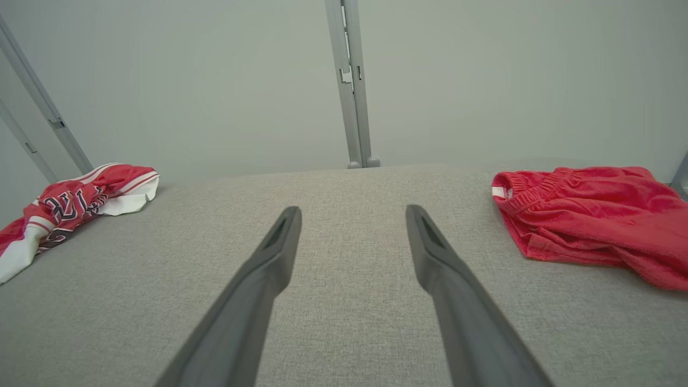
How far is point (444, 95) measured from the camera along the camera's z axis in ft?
2.233

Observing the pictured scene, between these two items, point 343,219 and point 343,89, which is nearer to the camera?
point 343,219

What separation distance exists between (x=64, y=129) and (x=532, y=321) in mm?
1301

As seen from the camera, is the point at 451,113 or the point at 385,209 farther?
the point at 451,113

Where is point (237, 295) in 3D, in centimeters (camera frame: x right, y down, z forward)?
(-2.7, 2.6, 6.6)

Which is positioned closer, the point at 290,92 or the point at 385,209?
the point at 385,209

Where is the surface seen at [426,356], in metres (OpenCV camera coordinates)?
(0.060, 0.119, 0.189)

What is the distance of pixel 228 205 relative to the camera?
1.336 feet

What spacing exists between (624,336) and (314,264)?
25.3cm

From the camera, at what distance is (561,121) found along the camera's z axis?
26.78 inches

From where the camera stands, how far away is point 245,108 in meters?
0.751

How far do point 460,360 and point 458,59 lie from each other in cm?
72.4

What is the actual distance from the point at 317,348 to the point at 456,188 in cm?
27.1

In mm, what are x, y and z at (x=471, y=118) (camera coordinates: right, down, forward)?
(343, -198, 704)

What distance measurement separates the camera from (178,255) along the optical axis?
316 mm

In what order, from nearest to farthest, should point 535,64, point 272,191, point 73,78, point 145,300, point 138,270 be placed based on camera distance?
1. point 145,300
2. point 138,270
3. point 272,191
4. point 535,64
5. point 73,78

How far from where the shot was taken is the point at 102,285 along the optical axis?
0.295m

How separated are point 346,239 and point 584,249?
0.727 feet

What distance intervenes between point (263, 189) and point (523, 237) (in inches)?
14.35

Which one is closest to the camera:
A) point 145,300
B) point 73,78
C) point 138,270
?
point 145,300

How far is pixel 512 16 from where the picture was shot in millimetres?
576

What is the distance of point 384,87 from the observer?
0.687 metres

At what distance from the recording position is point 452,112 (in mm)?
700
